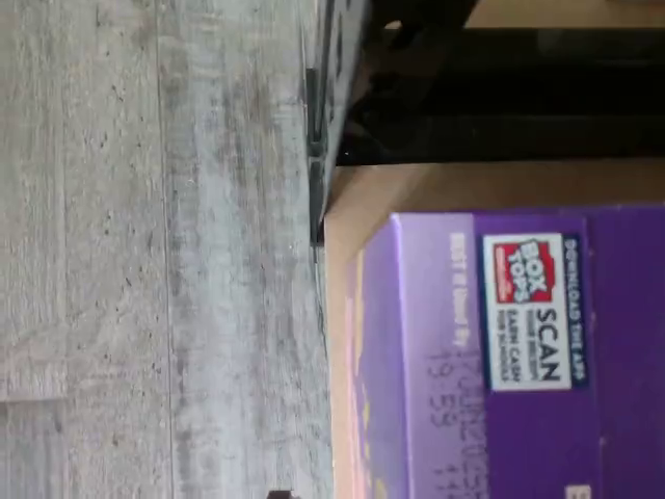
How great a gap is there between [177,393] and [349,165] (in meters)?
0.17

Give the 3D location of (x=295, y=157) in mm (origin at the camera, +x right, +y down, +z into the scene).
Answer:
(-28, -63, 380)

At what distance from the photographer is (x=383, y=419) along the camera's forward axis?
0.12m

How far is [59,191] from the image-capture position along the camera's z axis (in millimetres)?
366

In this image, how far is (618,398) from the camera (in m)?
0.10

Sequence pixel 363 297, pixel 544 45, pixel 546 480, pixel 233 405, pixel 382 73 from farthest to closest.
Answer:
pixel 233 405 → pixel 544 45 → pixel 382 73 → pixel 363 297 → pixel 546 480

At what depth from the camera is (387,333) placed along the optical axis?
0.12 m

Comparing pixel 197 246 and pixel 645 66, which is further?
pixel 197 246

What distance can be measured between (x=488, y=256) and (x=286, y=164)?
290mm

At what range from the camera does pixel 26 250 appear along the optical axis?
1.186 feet

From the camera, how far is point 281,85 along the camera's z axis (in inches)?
15.07

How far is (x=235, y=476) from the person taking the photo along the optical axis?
36.1 cm

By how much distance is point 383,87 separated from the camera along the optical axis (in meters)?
0.22

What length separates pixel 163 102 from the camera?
375 millimetres

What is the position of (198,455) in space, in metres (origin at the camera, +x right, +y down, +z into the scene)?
(-0.081, 0.111, 0.360)

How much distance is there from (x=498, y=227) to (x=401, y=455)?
41 mm

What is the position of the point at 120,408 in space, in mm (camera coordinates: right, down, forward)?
(-126, 84, 358)

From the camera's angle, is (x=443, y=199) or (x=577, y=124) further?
(x=443, y=199)

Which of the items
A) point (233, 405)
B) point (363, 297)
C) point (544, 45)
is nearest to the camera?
point (363, 297)

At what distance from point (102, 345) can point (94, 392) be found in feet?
0.09

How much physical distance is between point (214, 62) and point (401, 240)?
0.31m

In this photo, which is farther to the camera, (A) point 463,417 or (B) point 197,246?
(B) point 197,246

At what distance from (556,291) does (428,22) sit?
0.10m
